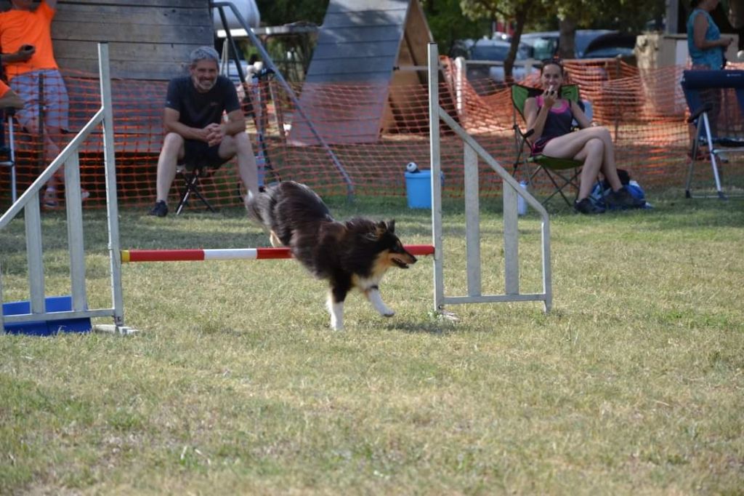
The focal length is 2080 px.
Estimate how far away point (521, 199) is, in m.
18.656
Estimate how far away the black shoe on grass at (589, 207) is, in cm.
1834.4
